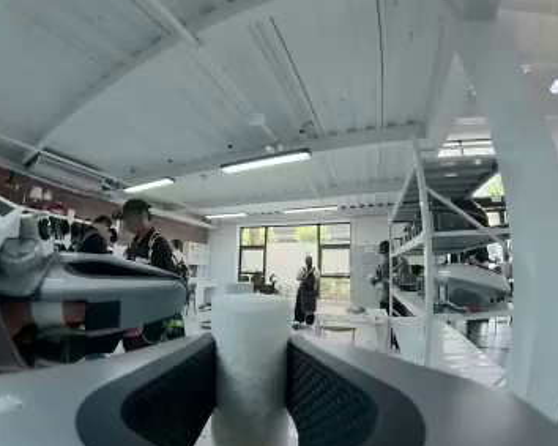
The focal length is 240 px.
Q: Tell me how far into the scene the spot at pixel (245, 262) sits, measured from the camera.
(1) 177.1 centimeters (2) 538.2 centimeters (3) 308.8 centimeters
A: 2
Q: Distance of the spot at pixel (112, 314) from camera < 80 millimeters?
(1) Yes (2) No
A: 2
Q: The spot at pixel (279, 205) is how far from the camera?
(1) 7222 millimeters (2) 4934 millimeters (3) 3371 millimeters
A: 2
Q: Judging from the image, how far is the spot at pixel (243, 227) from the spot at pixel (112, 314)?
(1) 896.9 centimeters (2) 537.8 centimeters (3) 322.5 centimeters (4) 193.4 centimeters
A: 2
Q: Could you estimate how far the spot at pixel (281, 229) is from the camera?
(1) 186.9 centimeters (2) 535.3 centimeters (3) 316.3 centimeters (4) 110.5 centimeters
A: 2
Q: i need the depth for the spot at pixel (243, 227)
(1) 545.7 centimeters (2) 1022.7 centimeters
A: 1
